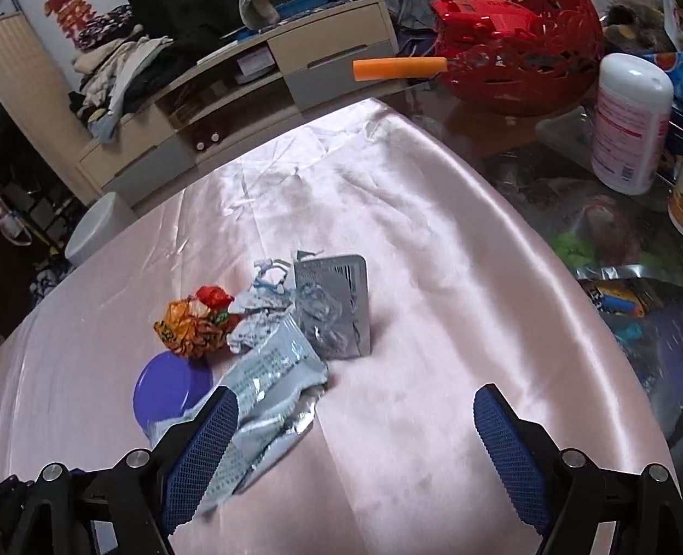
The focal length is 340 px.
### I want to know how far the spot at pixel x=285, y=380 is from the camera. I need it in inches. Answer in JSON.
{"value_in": 6.9}

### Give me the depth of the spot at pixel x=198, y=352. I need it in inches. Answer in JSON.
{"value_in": 8.3}

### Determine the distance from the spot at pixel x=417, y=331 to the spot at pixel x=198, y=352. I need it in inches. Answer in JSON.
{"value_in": 5.7}

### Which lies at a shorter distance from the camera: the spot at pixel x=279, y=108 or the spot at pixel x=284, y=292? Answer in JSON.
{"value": "spot at pixel x=284, y=292"}

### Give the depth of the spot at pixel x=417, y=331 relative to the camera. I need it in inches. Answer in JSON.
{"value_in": 7.3}

